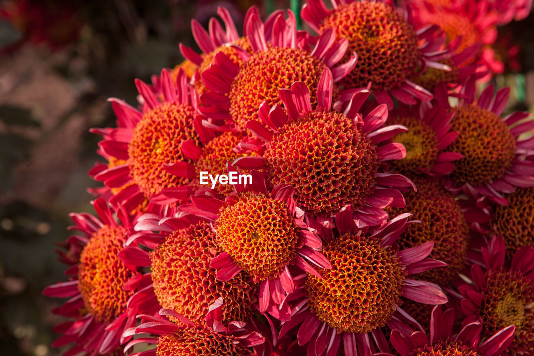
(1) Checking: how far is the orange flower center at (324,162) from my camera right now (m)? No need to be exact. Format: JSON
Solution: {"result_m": 0.19}
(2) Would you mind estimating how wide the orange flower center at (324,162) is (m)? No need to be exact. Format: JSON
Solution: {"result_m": 0.04}
